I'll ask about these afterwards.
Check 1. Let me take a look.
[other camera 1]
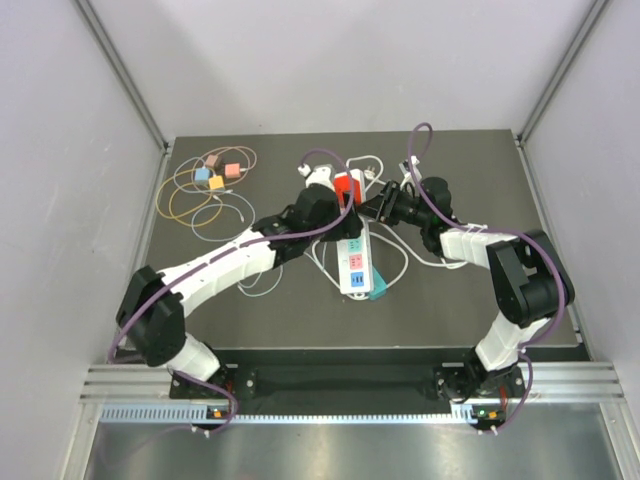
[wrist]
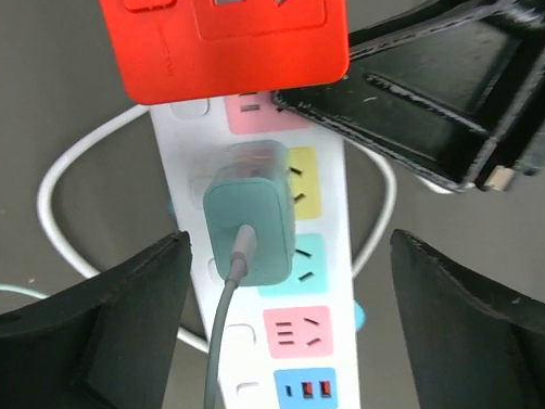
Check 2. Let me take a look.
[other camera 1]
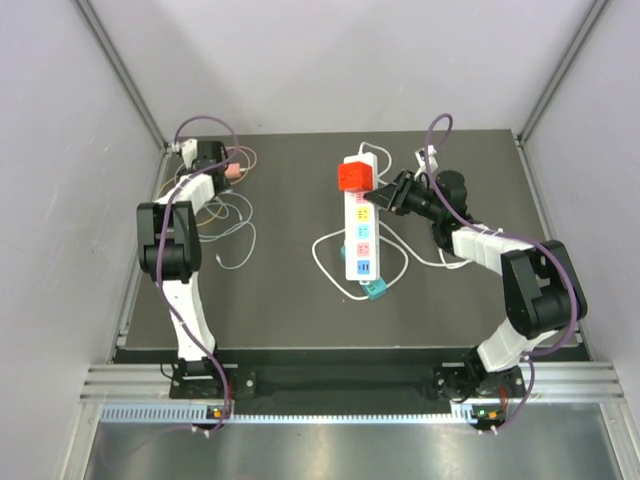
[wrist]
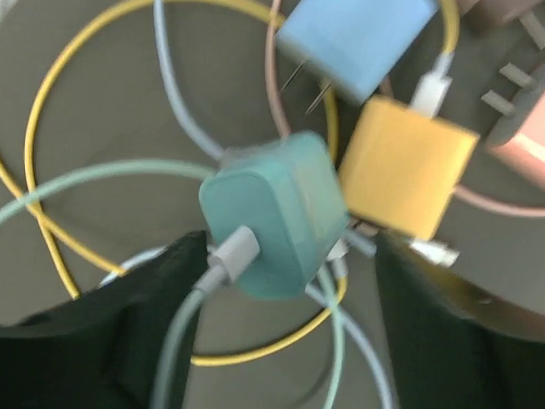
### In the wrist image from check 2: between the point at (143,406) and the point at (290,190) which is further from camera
The point at (290,190)

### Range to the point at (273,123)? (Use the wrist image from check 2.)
18 cm

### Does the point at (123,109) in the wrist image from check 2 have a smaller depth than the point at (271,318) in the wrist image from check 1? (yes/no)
Yes

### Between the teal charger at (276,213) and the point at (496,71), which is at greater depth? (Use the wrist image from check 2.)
The point at (496,71)

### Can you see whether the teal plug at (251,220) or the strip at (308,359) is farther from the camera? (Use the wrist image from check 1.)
The strip

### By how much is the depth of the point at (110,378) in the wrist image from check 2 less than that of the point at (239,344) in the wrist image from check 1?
15 cm

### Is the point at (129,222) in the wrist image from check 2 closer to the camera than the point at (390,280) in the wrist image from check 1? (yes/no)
Yes

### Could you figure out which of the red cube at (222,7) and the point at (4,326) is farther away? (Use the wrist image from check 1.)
The red cube at (222,7)

